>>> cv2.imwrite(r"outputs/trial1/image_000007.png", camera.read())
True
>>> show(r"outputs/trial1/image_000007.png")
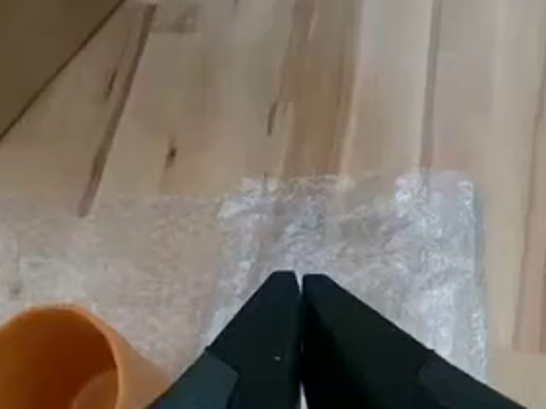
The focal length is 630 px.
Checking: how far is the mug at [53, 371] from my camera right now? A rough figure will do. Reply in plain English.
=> Close to 35cm.
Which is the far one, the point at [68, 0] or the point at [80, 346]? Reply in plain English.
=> Looks like the point at [68, 0].
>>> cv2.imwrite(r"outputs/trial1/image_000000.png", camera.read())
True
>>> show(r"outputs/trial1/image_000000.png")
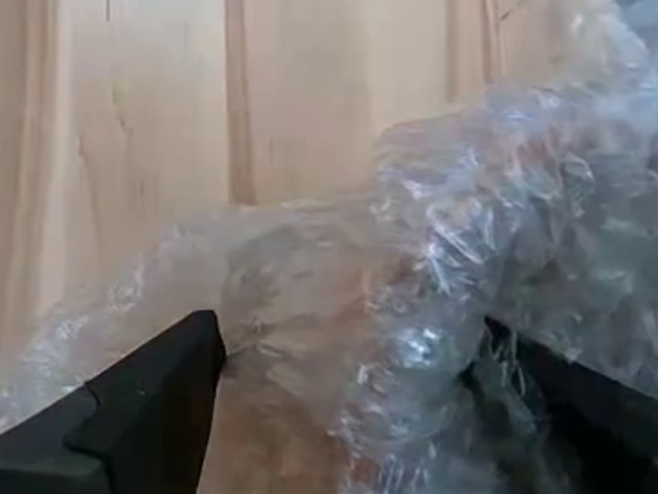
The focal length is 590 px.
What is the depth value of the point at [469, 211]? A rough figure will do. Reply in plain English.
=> Close to 11cm.
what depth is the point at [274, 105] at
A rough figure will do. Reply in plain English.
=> About 16cm.
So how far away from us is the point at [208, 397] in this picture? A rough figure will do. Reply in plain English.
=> 9cm, roughly.
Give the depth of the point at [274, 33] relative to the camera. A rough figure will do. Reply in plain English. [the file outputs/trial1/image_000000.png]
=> Around 16cm.
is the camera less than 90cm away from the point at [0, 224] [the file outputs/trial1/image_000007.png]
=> yes
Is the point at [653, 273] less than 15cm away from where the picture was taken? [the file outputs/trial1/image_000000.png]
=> yes
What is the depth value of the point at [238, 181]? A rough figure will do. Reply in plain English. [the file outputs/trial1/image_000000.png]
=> I'd estimate 15cm.
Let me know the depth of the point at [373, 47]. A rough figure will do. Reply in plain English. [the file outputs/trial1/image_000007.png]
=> Estimated at 46cm.
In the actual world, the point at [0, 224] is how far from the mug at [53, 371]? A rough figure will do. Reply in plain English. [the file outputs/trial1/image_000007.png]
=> 16cm or so.
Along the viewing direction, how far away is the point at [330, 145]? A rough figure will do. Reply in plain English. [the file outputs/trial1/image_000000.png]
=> Approximately 16cm.
